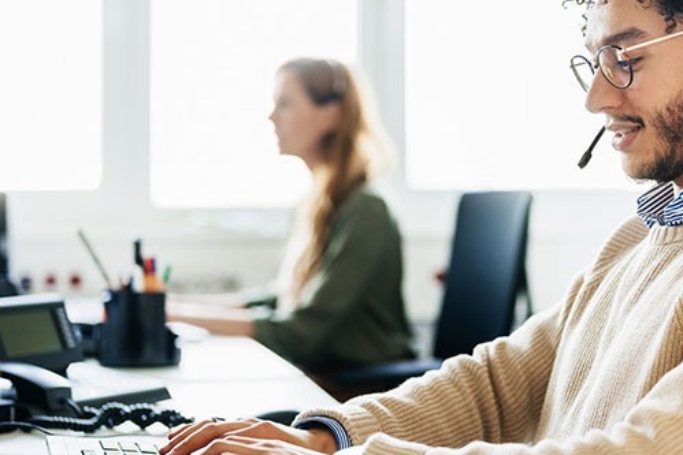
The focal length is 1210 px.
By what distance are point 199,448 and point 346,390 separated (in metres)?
1.48

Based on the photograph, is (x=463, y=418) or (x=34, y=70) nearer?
(x=463, y=418)

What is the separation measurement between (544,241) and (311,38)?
3.32 ft

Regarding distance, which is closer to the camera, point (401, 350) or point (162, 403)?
point (162, 403)

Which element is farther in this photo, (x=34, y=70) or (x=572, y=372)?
(x=34, y=70)

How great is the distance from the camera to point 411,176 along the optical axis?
403 centimetres

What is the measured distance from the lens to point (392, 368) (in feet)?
8.44

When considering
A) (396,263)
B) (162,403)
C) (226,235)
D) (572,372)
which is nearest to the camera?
(572,372)

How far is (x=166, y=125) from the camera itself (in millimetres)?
3926

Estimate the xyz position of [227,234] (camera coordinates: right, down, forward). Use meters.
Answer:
(-0.36, 0.02, 3.82)

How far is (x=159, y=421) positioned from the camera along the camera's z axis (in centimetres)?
148

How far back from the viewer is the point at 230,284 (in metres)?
3.83

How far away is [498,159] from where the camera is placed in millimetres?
3989

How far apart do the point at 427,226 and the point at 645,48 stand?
2655 mm

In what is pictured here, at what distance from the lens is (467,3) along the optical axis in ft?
13.1

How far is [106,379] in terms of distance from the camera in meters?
1.82

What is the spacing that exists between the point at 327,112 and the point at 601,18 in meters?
1.85

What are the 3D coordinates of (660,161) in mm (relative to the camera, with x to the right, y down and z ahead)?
(346, -71, 1304)

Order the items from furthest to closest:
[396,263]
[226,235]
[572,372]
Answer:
[226,235], [396,263], [572,372]

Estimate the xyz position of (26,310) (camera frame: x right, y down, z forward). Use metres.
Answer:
(-0.48, 0.13, 1.85)

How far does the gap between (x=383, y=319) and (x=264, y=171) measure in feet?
3.62

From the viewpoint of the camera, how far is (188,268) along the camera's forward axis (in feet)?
12.6

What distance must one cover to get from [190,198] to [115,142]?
30cm
